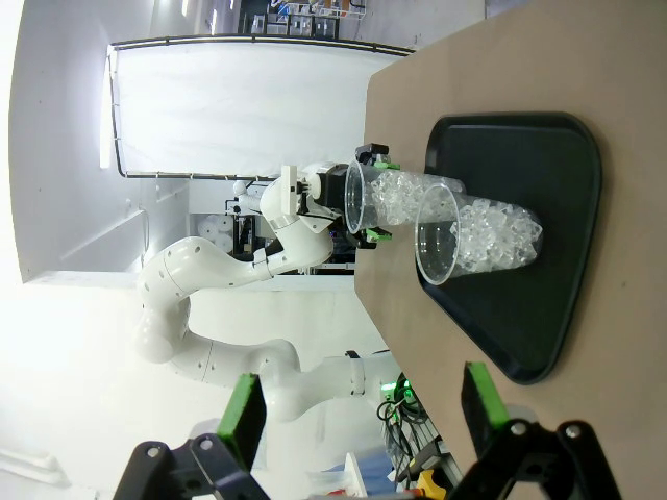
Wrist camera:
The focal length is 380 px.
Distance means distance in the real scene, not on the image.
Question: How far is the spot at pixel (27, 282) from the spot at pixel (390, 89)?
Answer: Between the spot at pixel (27, 282) and the spot at pixel (390, 89), the distance is 7.0 feet.

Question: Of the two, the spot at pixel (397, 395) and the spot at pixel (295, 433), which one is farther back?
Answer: Checking the spot at pixel (397, 395) against the spot at pixel (295, 433), the farther from the camera turns out to be the spot at pixel (295, 433).

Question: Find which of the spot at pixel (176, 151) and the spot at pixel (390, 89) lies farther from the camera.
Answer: Given the spot at pixel (176, 151) and the spot at pixel (390, 89), the farther one from the lens is the spot at pixel (176, 151).

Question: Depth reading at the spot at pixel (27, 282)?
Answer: Relative to the camera, the spot at pixel (27, 282) sits at a depth of 5.4 feet.

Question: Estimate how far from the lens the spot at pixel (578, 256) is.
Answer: Along the camera's viewing axis, the spot at pixel (578, 256) is 0.9 feet out.

